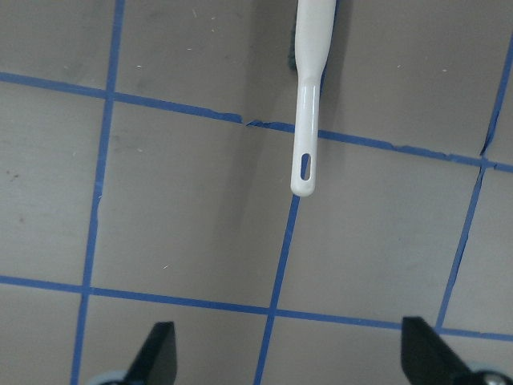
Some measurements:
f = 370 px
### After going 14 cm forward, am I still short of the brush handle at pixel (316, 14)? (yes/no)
yes

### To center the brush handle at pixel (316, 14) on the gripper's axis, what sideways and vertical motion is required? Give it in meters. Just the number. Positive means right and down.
[+0.045, -0.217]

